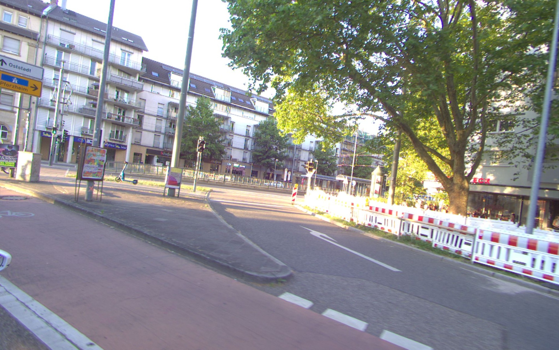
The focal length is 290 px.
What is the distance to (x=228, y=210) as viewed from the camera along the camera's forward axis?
39.7ft

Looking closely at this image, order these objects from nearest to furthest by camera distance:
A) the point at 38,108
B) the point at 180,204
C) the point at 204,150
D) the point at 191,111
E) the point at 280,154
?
1. the point at 180,204
2. the point at 204,150
3. the point at 38,108
4. the point at 191,111
5. the point at 280,154

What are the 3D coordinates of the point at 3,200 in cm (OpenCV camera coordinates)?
(-721, 43, 746)

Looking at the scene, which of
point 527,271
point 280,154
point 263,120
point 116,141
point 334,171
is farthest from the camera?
point 334,171

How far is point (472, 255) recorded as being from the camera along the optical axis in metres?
8.35

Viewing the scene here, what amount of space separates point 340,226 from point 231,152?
165 ft

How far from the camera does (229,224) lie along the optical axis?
8066 mm

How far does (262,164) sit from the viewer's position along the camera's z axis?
59.7 meters

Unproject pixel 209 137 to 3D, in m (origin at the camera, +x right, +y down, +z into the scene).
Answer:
(-13.63, -8.27, 54.73)

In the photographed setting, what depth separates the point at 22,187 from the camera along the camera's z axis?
906cm

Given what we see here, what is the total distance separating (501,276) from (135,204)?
1029 centimetres

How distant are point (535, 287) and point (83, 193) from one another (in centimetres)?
1252

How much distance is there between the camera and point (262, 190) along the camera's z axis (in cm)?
3505

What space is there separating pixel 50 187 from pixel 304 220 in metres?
9.46

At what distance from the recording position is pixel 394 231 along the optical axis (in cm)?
1119

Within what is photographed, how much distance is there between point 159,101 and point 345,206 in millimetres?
47745

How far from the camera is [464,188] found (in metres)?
15.9

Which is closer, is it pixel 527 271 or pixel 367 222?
pixel 527 271

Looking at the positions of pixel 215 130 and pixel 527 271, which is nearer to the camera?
pixel 527 271

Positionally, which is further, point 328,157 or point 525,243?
point 328,157

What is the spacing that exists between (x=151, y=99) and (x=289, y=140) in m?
31.7

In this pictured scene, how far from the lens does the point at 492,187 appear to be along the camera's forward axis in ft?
75.0

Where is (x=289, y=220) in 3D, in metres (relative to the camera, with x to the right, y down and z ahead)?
(0.37, 1.48, 11.82)
